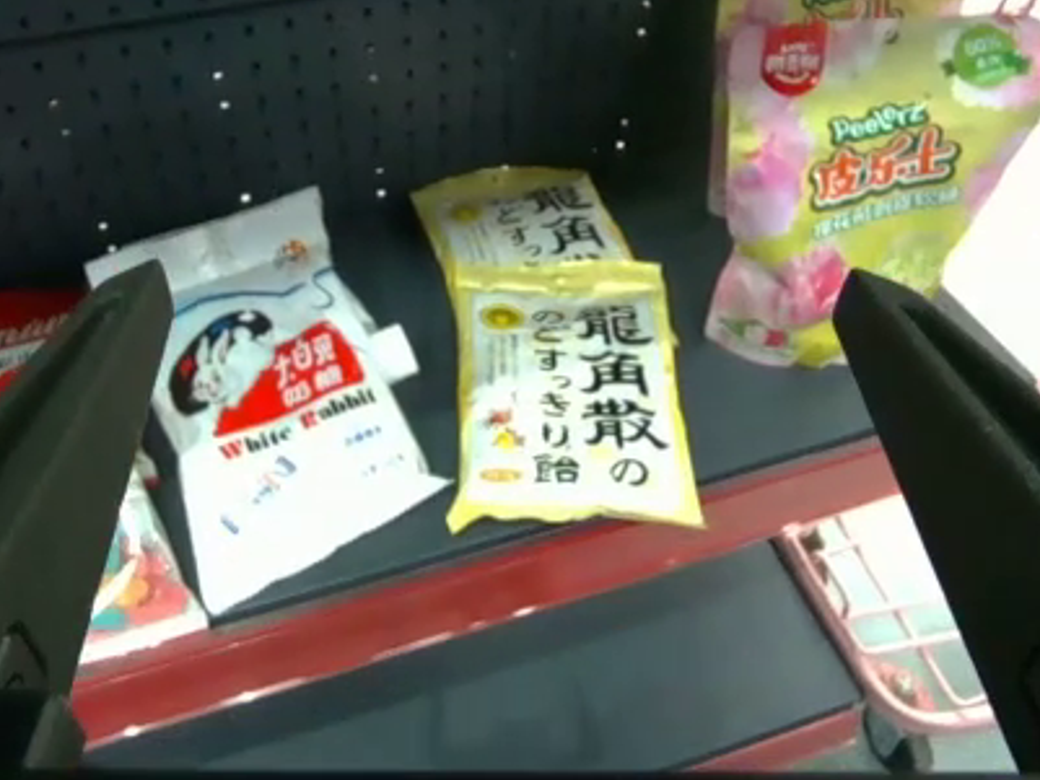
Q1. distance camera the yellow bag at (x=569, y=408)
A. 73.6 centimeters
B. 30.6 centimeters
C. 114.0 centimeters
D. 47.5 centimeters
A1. D.

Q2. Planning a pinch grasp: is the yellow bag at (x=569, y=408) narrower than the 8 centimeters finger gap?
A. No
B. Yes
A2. A.

